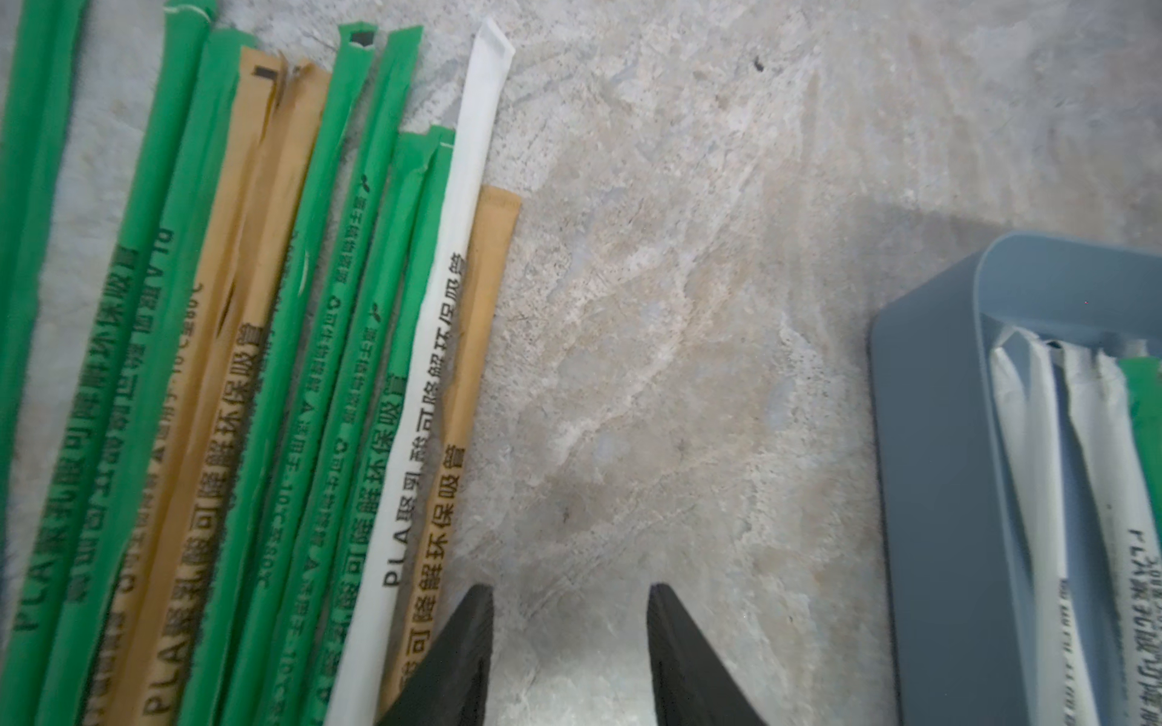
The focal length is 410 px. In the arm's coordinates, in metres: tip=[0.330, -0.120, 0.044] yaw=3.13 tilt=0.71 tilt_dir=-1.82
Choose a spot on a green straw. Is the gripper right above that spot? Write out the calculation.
Green straw: at (111, 515)
Spot straight below the gripper: (557, 570)
Gap right in the image ≈ -0.112 m
Gap up in the image ≈ 0.018 m
Image right, in the arm's axes = (cos(yaw), sin(yaw)) = (cos(3.13), sin(3.13)) = (-1.000, 0.012)
Image up, in the arm's axes = (-sin(yaw), cos(yaw)) = (-0.012, -1.000)
Move = gap right * image right + gap up * image up = -0.112 * (-1.000, 0.012) + 0.018 * (-0.012, -1.000) = (0.112, -0.019) m
Target = tip + move = (0.330, -0.120) + (0.112, -0.019) = (0.442, -0.139) m
Length of the move = sqrt(0.112^2 + (-0.019)^2) = 0.114 m
Lined up (within 0.02 m)? 0.114 >= 0.02, so no
